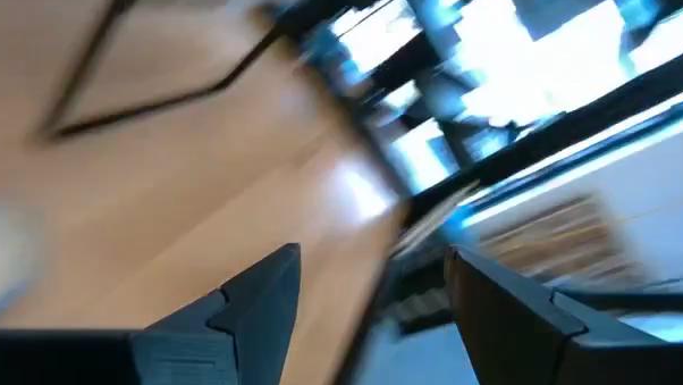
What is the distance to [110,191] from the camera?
273 mm

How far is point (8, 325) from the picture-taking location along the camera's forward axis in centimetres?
19.5

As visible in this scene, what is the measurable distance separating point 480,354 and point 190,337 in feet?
0.22

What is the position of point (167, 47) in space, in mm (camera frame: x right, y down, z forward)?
(-187, -156, 390)

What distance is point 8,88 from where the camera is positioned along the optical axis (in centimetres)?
25.1

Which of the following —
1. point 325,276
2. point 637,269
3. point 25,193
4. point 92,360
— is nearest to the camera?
point 92,360

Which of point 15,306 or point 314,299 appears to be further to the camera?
point 314,299

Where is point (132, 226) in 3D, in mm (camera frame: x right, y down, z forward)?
(-157, 26, 272)

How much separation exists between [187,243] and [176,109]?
14.0 centimetres

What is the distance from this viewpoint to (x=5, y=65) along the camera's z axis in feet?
0.84

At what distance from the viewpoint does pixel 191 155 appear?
0.35 meters

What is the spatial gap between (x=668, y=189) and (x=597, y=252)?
55.3cm

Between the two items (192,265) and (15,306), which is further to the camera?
(192,265)

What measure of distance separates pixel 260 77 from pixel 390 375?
0.42m

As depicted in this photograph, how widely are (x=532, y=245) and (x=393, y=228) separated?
95.37 inches

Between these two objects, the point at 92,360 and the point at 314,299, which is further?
the point at 314,299

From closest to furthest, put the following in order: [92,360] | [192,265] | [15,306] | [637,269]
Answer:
[92,360], [15,306], [192,265], [637,269]

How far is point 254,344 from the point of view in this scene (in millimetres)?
66

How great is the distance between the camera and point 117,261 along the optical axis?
9.95 inches

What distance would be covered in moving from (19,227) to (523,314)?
0.28 meters

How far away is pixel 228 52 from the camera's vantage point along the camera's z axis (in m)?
0.47

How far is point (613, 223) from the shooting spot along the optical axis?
232.7cm

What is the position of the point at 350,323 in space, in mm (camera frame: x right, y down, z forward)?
(9, 147, 411)
